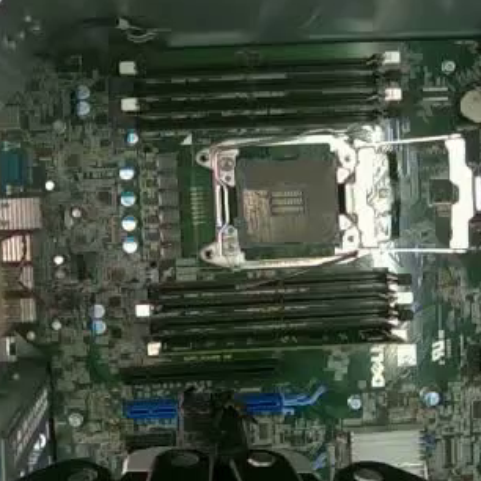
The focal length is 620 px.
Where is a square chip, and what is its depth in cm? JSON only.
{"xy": [286, 184], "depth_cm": 35.9}
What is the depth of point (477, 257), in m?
0.366
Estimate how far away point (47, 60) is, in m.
0.354
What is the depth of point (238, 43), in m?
0.351
